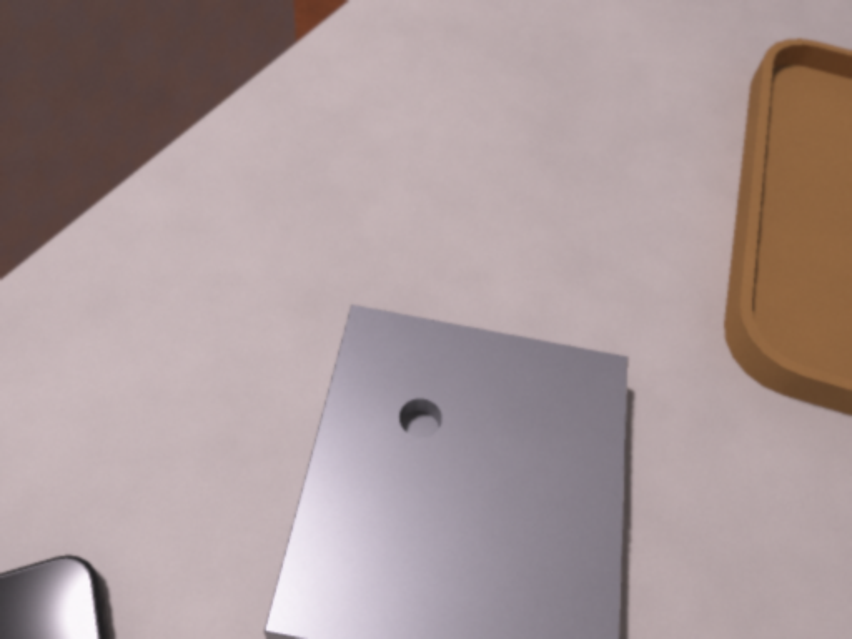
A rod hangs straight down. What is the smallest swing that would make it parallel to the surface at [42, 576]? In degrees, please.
90

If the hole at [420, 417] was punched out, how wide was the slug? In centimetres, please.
1.4

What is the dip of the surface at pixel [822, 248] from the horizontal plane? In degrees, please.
0

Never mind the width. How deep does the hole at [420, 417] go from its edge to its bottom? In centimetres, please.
0.9

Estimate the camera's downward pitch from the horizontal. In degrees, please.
57

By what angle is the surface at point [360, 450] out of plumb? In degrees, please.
90

